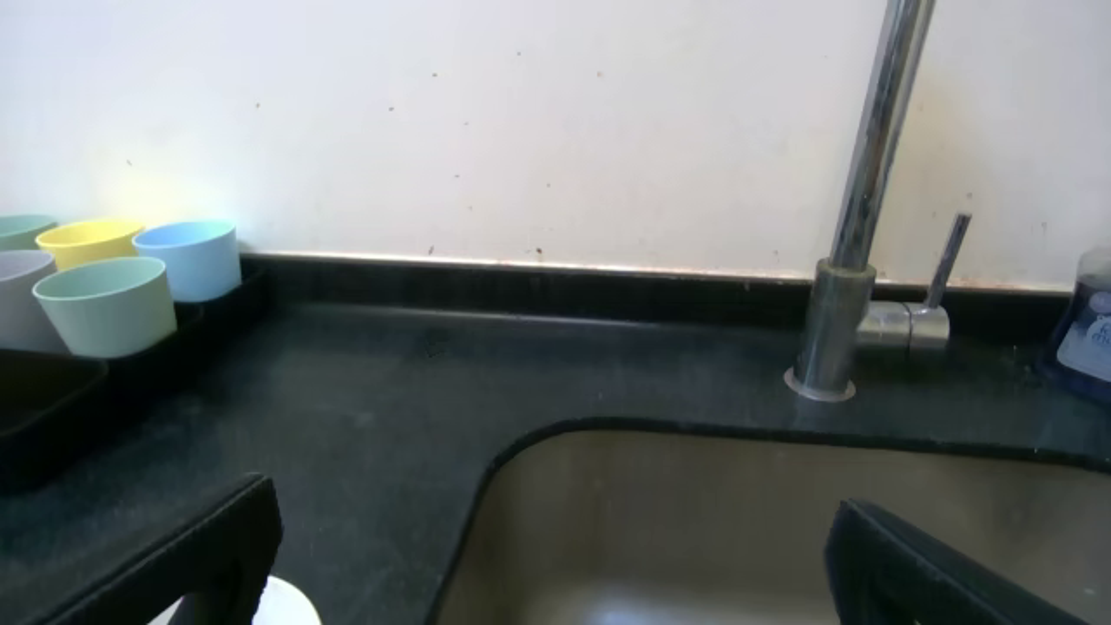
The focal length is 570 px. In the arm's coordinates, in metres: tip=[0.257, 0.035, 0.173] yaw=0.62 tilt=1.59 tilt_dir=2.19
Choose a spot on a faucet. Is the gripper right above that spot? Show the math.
Faucet: pixel (860, 209)
Going straight down, the gripper lands: below the picture
Gap right in the picture ≈ 0.189 m
Gap up in the picture ≈ 0.288 m
Picture right, in the arm's axes = (cos(yaw), sin(yaw)) = (cos(0.62), sin(0.62)) = (0.814, 0.581)
Picture up, in the arm's axes = (-sin(yaw), cos(yaw)) = (-0.581, 0.814)
Move = gap right × picture right + gap up × picture up = 0.189 × (0.814, 0.581) + 0.288 × (-0.581, 0.814) = (-0.013, 0.344) m
New position = tip + move = (0.257, 0.035) + (-0.013, 0.344) = (0.244, 0.379) m
Length of the move = √((-0.013)² + 0.344²) = 0.344 m
Lined up (within 0.02 m)? 0.344 ≥ 0.02, so no
